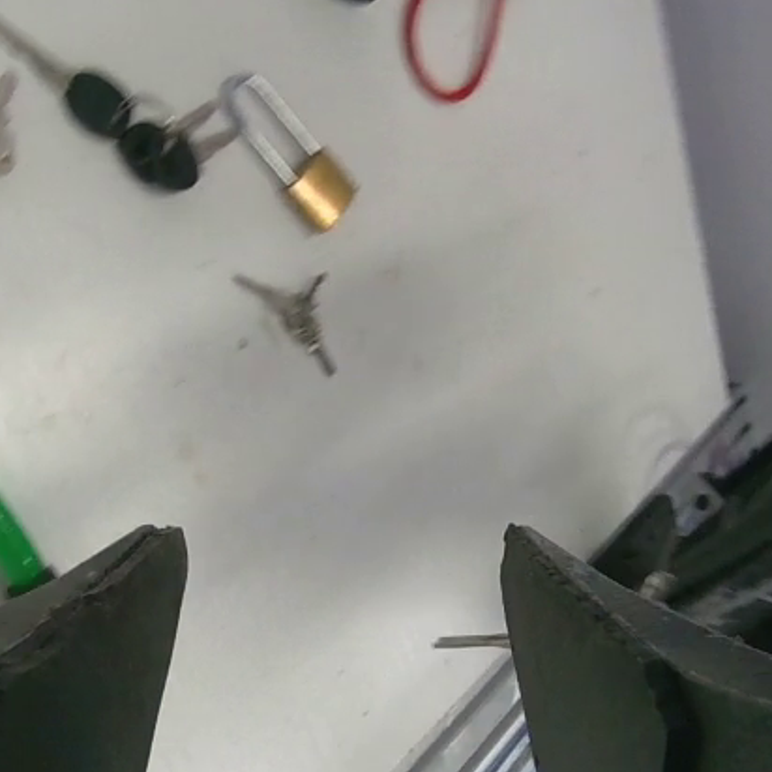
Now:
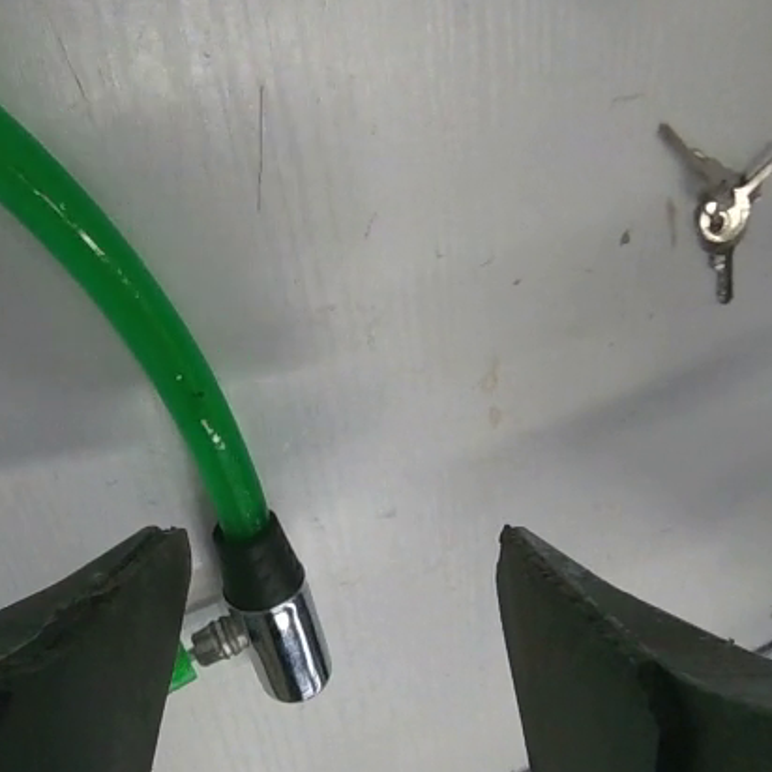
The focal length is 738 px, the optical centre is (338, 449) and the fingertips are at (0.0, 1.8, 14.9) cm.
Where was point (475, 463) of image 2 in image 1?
[199, 516]
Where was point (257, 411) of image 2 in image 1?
[18, 494]
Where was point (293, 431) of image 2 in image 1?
[49, 509]
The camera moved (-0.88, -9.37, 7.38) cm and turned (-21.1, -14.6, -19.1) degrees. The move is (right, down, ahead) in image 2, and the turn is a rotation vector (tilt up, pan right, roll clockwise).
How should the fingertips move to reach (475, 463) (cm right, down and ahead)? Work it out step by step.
Same point in image 1: (199, 516)
Lens distortion: small
Corrected for the turn = (199, 516) rotated by (21.1, 14.6, 19.1) degrees = (418, 224)
Disparity in y = 224 - 463 = -239 px
Pixels from centre = 224 - 449 = -225 px
Depth = (focal length · move down - pixels from centre · move ahead) / disparity = (738 · (-9.37) - (-225) · 7.38) / (-239) = (-6915.06 - (-1660.5)) / (-239) = -5254.56 / (-239) = 22.0 cm
Right of the camera = (x - centre x) · depth / focal length = (475 - 338) · 22.0 / 738 = 4.1 cm
Down from the camera = (y - centre y) · depth / focal length = (463 - 449) · 22.0 / 738 = 0.4 cm
From the fingertips = (right, down, depth) - fingertips = (4.1, 0.4, 22.0) - (0.0, 1.8, 14.9) = (4.1, -1.4, 7.1) cm
Between the fingers? no
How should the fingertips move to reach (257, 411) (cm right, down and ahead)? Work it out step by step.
Same point in image 1: (18, 494)
Lens distortion: small
Corrected for the turn = (18, 494) rotated by (21.1, 14.6, 19.1) degrees = (256, 147)
Disparity in y = 147 - 411 = -264 px
Pixels from centre = 147 - 449 = -302 px
Depth = (focal length · move down - pixels from centre · move ahead) / disparity = (738 · (-9.37) - (-302) · 7.38) / (-264) = (-6915.06 - (-2228.76)) / (-264) = -4686.3 / (-264) = 17.8 cm
Right of the camera = (x - centre x) · depth / focal length = (257 - 338) · 17.8 / 738 = -2.0 cm
Down from the camera = (y - centre y) · depth / focal length = (411 - 449) · 17.8 / 738 = -0.9 cm
From the fingertips = (right, down, depth) - fingertips = (-2.0, -0.9, 17.8) - (0.0, 1.8, 14.9) = (-2.0, -2.7, 2.9) cm
Between the fingers? no
